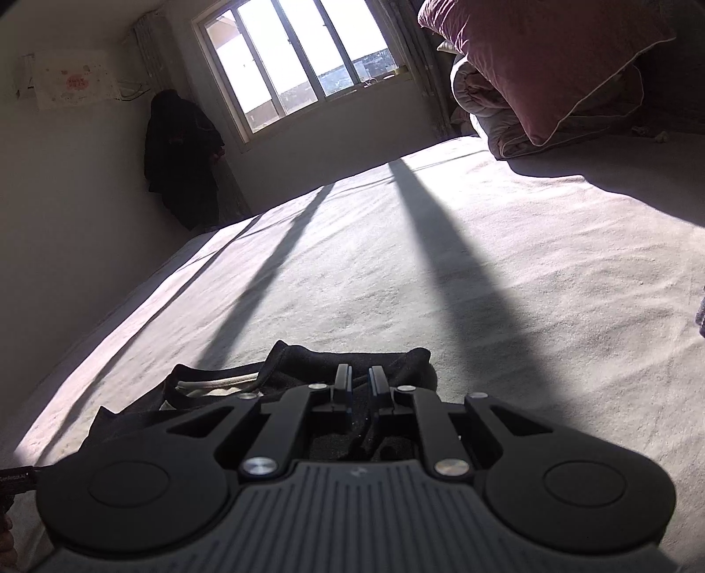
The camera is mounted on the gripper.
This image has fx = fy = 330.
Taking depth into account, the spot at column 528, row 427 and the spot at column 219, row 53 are 3.08 metres apart.
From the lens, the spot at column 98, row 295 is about 1.49 metres away.
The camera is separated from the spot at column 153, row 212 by 2.05 metres.
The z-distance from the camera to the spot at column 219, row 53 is 2.03 metres.
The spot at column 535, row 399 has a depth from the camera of 0.16 metres.
